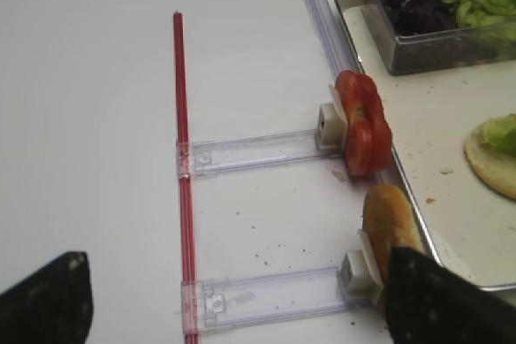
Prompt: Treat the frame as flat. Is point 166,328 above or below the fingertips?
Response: below

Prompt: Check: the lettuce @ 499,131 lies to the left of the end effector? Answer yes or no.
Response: no

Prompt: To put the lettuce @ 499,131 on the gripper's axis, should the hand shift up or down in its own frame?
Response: down

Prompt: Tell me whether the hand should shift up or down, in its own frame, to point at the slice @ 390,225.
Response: down

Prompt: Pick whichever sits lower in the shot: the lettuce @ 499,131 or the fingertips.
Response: the fingertips

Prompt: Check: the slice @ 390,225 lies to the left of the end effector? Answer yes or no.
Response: no

